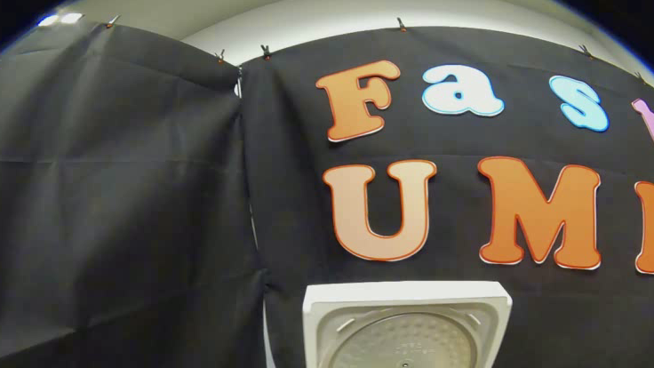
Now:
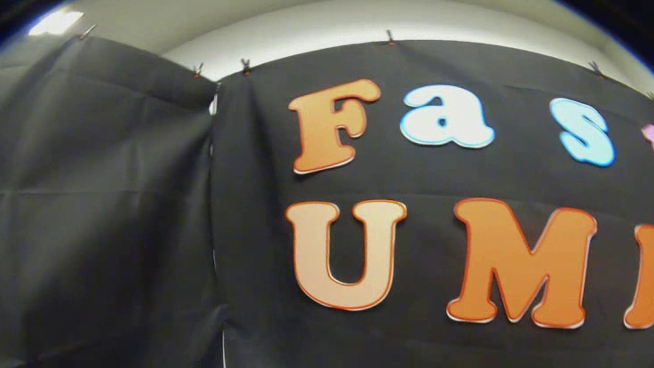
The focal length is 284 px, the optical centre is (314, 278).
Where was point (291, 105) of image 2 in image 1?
[318, 83]
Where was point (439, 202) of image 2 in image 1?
[463, 161]
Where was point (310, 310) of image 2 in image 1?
[349, 266]
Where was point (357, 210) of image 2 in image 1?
[392, 169]
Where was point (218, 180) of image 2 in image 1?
[251, 153]
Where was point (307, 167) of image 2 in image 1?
[340, 136]
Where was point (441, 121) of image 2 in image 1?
[457, 94]
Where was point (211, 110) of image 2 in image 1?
[237, 92]
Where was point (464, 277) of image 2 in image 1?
[492, 224]
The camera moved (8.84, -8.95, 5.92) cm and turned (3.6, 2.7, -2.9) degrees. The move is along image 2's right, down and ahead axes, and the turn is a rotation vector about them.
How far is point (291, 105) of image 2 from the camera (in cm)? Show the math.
Match in image 1: (318, 83)
Lens distortion: too large to triangulate
Depth ≈ 79.7 cm
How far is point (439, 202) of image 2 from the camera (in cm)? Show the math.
Match in image 1: (463, 161)
Lens distortion: too large to triangulate
Depth ≈ 60.3 cm
